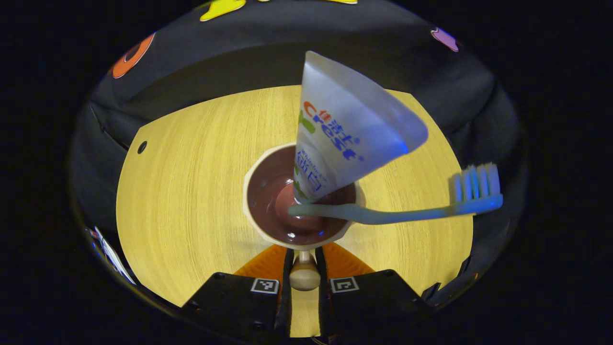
Looking through the camera, the spot at pixel x=238, y=227 is about 10.7 inches away.
The spot at pixel x=257, y=244 has a depth from the camera of 10.4 inches.
The real-world distance between the spot at pixel x=364, y=183 and the spot at pixel x=289, y=135 is approximately 7.8 inches.
Along the camera's viewing axis, the spot at pixel x=289, y=135 is 13.0 inches out.
The camera is separated from the spot at pixel x=364, y=183 by 11.8 inches.
The spot at pixel x=215, y=73 lies at a distance from the spot at pixel x=261, y=84 of about 6.0 inches.
